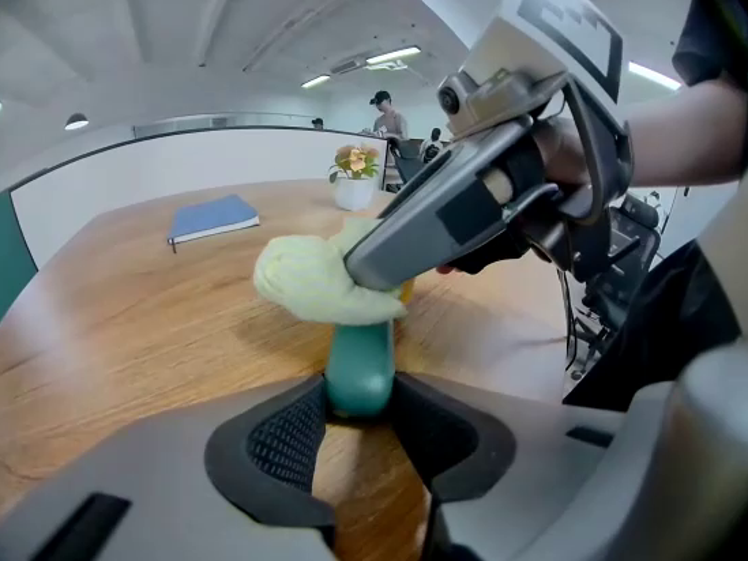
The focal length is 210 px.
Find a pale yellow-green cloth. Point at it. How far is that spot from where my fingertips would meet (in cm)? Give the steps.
Where the fingertips would meet: at (370, 371), depth ~ 11.0 cm
Pale yellow-green cloth: at (300, 274), depth ~ 10.3 cm
Forward = object depth - fingertip depth = 10.3 - 11.0 = -0.7 cm
Right of the fingertips ~ -3.7 cm
Down from the fingertips ~ -5.5 cm
Distance = sqrt(forward**2 + right**2 + down**2) = sqrt((-0.7)**2 + (-3.7)**2 + (-5.5)**2) = 6.7 cm
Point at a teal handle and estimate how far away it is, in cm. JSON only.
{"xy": [359, 373], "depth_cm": 9.7}
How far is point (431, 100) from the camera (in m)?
3.638
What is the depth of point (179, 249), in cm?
23.5
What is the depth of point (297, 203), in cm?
47.9
